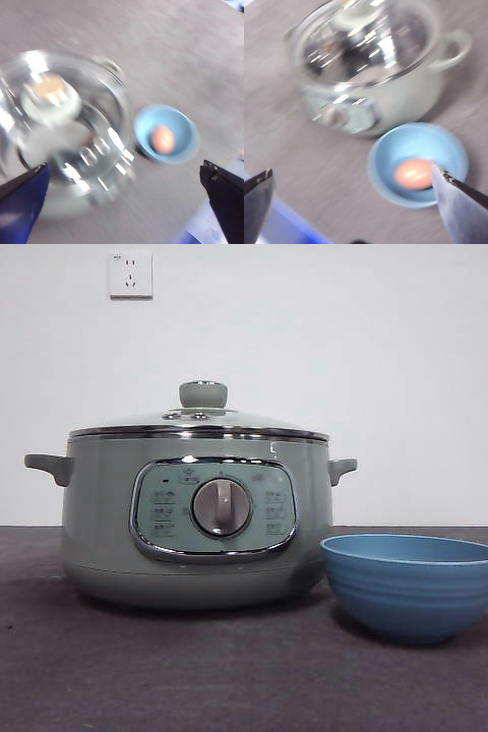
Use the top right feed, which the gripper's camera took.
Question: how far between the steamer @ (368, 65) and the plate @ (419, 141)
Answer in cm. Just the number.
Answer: 20.7

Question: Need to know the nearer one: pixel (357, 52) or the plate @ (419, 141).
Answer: plate @ (419, 141)

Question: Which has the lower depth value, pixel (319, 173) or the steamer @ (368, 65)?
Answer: pixel (319, 173)

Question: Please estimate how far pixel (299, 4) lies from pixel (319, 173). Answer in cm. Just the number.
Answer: 57.0

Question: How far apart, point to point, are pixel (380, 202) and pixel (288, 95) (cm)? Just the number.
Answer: 31.0

